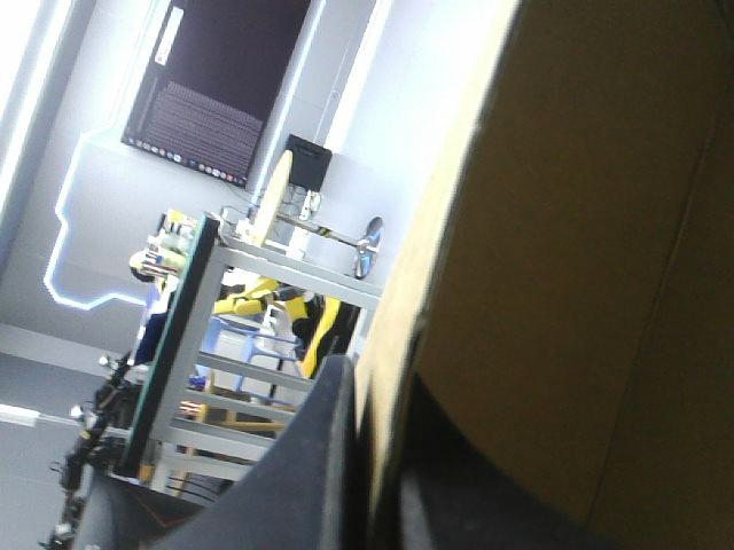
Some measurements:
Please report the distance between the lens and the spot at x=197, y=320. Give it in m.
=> Looks like 1.820 m.
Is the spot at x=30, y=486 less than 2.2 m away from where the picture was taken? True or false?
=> false
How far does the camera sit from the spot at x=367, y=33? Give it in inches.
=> It's 277.3 in away.
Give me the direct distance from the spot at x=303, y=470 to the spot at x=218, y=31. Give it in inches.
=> Roughly 289.1 in.
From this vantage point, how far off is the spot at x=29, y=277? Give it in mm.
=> Somewhere near 6440 mm.
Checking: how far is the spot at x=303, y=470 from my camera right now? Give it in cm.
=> 7.5 cm or so.
